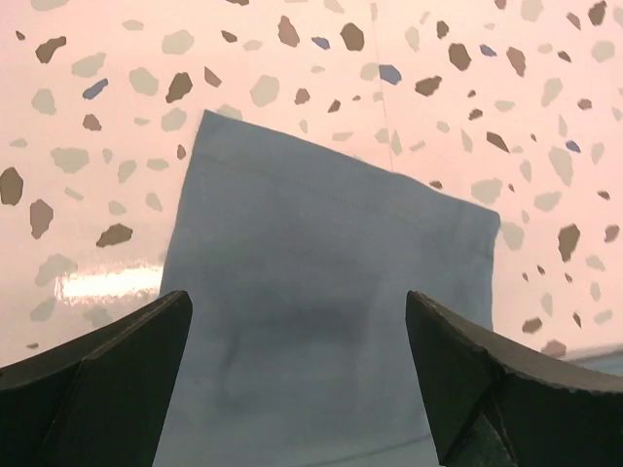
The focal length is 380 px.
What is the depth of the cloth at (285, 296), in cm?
22.2
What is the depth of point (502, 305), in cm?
23.1
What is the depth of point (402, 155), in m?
0.232
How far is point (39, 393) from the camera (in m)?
0.066
